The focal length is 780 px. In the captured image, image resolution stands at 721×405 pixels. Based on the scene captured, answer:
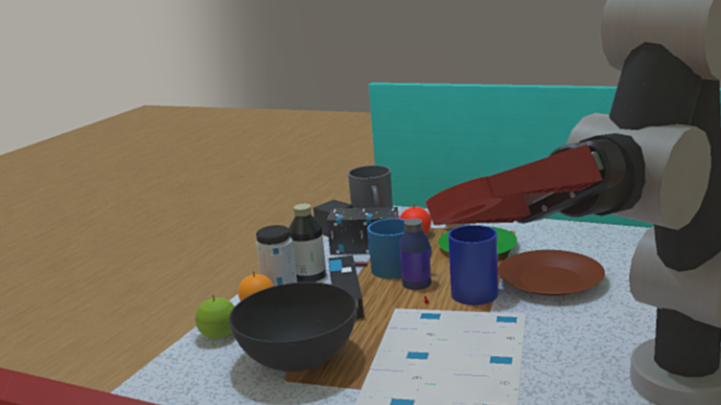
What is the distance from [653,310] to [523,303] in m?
0.20

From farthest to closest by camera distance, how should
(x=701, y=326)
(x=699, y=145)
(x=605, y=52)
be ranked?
(x=701, y=326) → (x=605, y=52) → (x=699, y=145)

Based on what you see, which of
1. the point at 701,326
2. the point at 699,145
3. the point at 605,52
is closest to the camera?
the point at 699,145

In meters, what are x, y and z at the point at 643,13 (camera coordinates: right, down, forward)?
(0.286, -0.191, 0.784)

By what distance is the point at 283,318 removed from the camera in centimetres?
121.7

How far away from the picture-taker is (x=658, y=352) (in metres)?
1.00

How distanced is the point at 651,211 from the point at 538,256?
642 mm

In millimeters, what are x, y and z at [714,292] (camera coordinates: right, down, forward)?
(408, 104, 894)

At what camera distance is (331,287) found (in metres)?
1.20

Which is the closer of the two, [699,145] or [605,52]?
[699,145]

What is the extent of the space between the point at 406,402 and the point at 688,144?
0.49 m

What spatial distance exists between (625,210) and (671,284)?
21.9 centimetres

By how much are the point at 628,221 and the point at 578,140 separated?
0.93m

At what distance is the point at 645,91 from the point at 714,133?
0.386 ft

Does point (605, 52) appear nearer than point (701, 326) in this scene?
Yes

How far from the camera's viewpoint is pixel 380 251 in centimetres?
137.5

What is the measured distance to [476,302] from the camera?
1.27 metres

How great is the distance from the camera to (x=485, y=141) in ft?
5.73

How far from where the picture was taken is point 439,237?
1.51 metres

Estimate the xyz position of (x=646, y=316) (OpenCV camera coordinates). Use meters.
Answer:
(0.439, 0.175, 1.191)

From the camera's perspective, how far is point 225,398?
1073 millimetres

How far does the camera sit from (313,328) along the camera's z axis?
1.21m
